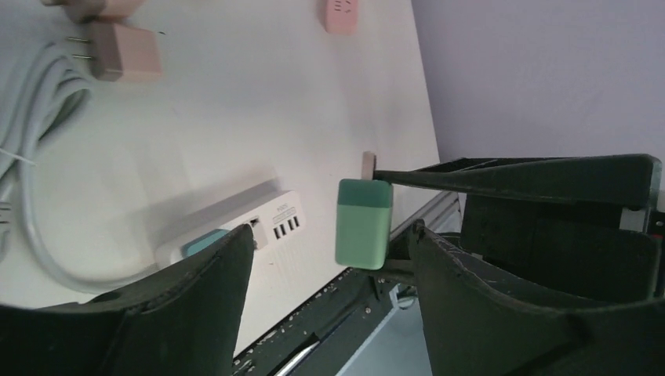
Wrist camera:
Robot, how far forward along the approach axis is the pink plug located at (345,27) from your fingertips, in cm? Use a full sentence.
The forward distance from the fingertips along the gripper's axis to the pink plug located at (345,27) is 40.7 centimeters.
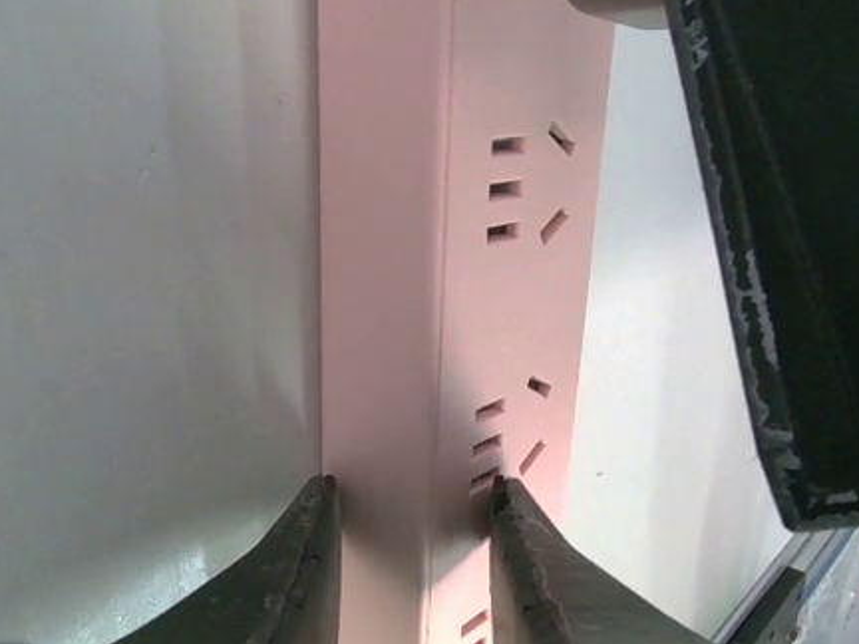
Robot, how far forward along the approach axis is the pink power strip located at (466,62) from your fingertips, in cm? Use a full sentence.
The forward distance from the fingertips along the gripper's axis to the pink power strip located at (466,62) is 2.5 centimeters.
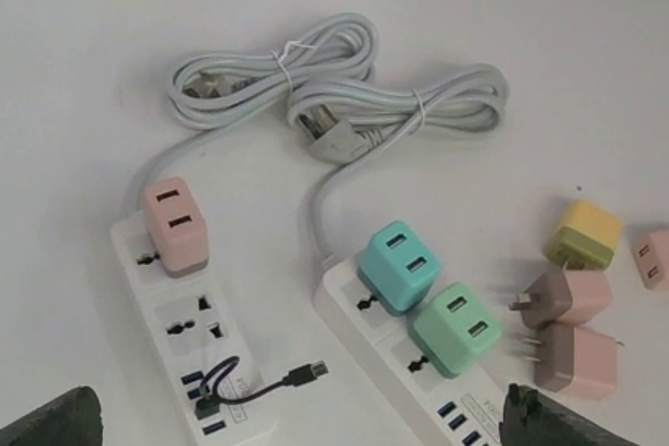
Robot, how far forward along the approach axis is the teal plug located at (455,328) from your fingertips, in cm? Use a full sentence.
The forward distance from the fingertips along the gripper's axis to the teal plug located at (455,328) is 15.1 centimeters.
